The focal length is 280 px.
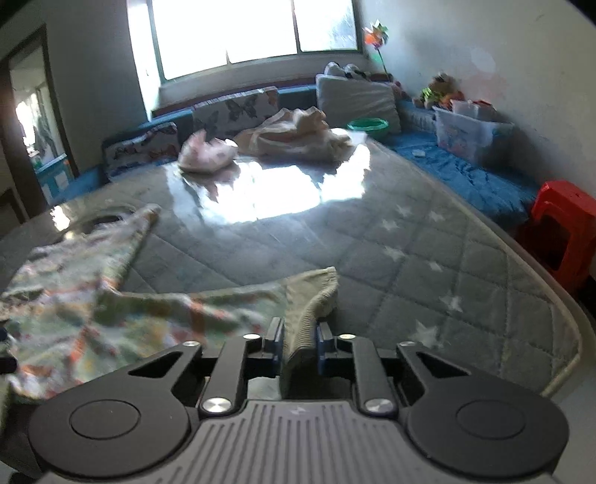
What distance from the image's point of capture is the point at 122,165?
161.6cm

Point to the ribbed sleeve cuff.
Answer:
(308, 309)

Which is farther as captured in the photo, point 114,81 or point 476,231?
point 114,81

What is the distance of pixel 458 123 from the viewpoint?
1.163 m

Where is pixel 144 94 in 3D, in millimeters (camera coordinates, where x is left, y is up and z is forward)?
(1217, 1305, 1673)

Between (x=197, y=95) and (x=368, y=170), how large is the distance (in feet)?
7.959

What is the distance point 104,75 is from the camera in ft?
4.574

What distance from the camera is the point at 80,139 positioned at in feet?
5.270

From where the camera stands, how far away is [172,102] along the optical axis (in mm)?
1984

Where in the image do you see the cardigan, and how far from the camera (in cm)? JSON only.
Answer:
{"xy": [93, 298], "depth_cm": 24.1}

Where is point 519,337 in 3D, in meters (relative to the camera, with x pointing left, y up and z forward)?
(-0.170, -0.061, 0.156)

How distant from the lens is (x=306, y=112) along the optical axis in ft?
1.718

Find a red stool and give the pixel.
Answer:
(566, 223)

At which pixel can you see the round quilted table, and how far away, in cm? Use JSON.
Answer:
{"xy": [447, 253], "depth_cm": 24.3}

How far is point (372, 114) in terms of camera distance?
1.733 m

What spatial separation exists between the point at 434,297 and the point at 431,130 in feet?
5.690

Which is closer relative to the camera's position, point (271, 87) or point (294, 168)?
point (294, 168)

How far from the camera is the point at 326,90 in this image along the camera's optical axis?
1.713 m

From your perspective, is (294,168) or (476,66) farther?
(476,66)

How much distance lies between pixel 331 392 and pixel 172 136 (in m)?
2.004

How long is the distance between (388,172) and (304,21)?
2809mm
